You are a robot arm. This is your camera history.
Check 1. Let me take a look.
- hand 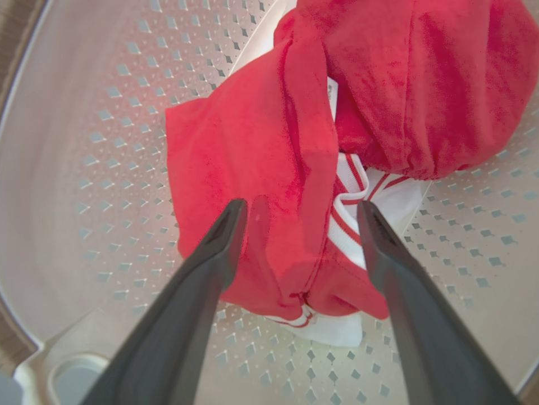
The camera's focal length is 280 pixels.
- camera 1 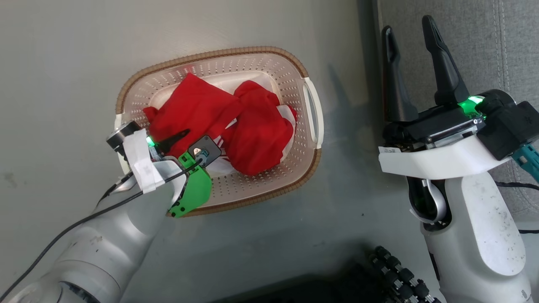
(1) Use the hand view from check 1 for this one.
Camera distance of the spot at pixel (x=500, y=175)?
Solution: 17.1 centimetres
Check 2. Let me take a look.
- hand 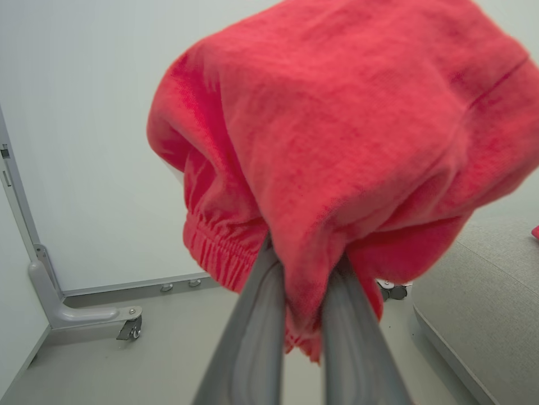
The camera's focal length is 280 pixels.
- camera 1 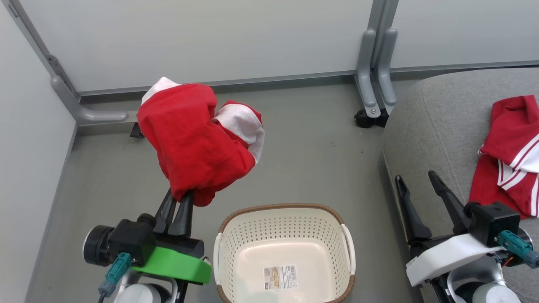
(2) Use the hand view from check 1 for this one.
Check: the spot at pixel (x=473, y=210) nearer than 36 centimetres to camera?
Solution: yes
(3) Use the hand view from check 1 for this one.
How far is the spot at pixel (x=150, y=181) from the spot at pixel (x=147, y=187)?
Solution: 0.4 centimetres
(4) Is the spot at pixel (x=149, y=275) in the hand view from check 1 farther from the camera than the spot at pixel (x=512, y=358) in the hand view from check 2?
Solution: no
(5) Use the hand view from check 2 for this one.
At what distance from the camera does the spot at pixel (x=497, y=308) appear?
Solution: 44.8 centimetres
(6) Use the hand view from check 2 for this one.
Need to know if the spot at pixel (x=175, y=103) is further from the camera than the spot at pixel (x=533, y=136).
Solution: yes
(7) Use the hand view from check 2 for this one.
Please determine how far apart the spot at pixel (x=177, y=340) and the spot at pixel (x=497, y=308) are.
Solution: 74.0 centimetres
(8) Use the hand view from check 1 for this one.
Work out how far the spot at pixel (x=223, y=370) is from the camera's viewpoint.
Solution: 14.0 centimetres
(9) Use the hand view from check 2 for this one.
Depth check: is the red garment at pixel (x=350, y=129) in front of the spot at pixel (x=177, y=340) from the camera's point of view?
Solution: yes
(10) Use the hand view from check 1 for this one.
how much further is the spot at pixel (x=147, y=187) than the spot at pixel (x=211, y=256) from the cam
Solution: 9.2 centimetres
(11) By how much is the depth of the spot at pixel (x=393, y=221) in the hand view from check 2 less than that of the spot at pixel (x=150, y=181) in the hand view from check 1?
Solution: 9.8 centimetres
